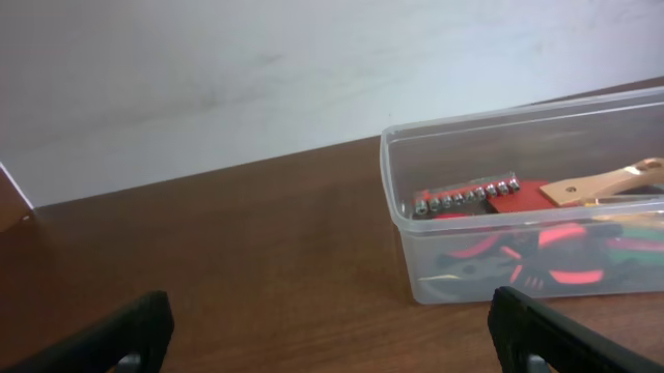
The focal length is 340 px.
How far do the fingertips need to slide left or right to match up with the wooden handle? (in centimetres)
right by 32.3 cm
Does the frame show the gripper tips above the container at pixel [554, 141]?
no
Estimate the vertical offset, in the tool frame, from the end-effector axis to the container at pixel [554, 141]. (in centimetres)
down by 4.6 cm
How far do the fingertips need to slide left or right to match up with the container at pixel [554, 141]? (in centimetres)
right by 24.6 cm
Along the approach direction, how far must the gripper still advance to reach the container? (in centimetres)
28.7 cm
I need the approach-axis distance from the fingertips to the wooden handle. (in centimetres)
24.9 cm
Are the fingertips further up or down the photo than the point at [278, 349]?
up
